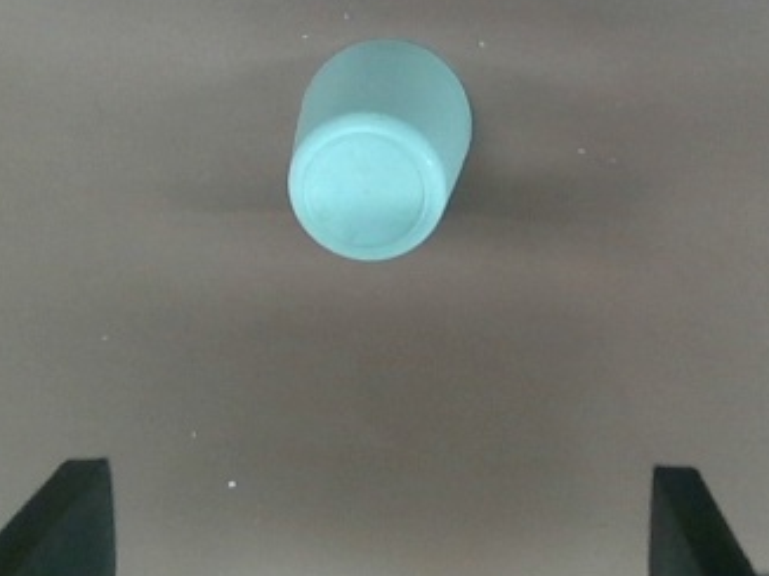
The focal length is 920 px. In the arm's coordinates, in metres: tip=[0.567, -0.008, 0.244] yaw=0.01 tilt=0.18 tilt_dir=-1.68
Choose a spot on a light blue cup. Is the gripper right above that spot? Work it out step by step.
Light blue cup: at (385, 116)
Going straight down, the gripper lands at: (426, 185)
Error right in the image: about -0.015 m
Error up in the image: about 0.024 m
Image right, in the arm's axes = (cos(yaw), sin(yaw)) = (cos(0.01), sin(0.01)) = (1.000, 0.010)
Image up, in the arm's axes = (-sin(yaw), cos(yaw)) = (-0.010, 1.000)
Move = error right * image right + error up * image up = -0.015 * (1.000, 0.010) + 0.024 * (-0.010, 1.000) = (-0.015, 0.024) m
New position = tip + move = (0.567, -0.008) + (-0.015, 0.024) = (0.552, 0.016) m
Length of the move = sqrt((-0.015)^2 + 0.024^2) = 0.028 m
Lined up (within 0.02 m)? 0.028 >= 0.02, so no
